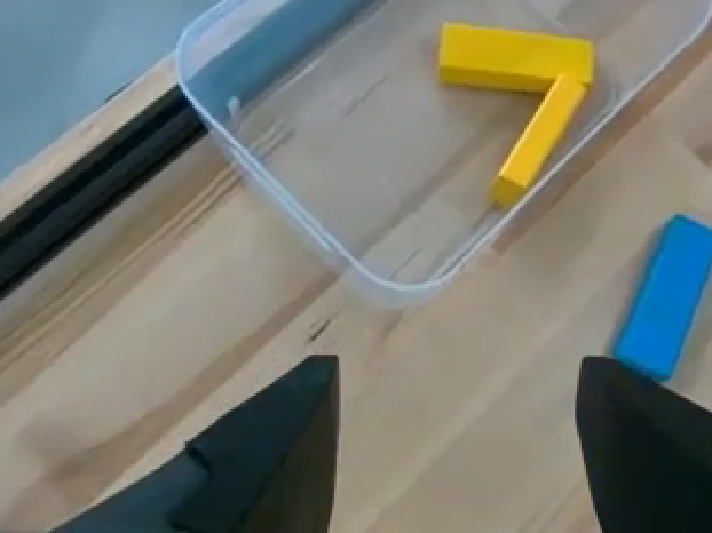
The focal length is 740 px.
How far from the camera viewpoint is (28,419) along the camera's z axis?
325 mm

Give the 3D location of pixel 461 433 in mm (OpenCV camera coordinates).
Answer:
(47, 74, 327)

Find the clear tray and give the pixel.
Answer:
[353,259]

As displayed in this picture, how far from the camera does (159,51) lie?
133.7 cm

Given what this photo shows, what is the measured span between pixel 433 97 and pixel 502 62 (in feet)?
0.12

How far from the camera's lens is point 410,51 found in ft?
1.24

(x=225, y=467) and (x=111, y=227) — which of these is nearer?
(x=225, y=467)

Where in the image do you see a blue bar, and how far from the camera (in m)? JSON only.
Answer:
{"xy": [665, 296], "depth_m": 0.331}

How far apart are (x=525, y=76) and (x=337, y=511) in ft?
0.72

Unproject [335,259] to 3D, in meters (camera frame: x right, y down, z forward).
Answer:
(-0.009, -0.003, 0.348)

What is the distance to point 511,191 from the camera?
33.4 cm

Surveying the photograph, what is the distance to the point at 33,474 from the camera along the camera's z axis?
31.9cm

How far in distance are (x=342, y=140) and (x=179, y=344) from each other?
0.12 metres

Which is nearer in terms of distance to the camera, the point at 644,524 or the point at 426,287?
the point at 644,524

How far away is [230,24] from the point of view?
0.993ft

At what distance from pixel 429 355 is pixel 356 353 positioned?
0.03 meters

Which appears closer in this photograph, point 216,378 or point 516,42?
point 216,378

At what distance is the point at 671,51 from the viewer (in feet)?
1.25

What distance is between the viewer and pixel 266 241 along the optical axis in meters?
0.35
